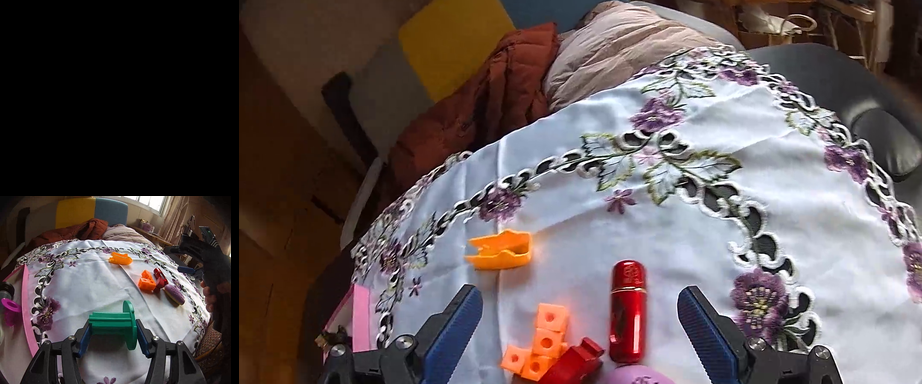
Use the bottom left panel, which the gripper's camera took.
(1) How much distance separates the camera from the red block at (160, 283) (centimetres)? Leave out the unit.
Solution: 19.6
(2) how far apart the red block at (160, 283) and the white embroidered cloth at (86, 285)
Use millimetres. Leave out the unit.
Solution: 173
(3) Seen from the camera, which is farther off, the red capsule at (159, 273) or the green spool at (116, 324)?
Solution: red capsule
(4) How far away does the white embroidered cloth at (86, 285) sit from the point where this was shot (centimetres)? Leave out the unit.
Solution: 17.6
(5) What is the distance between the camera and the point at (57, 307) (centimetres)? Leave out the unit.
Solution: 13.2
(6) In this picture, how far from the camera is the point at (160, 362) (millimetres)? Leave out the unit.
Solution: 42
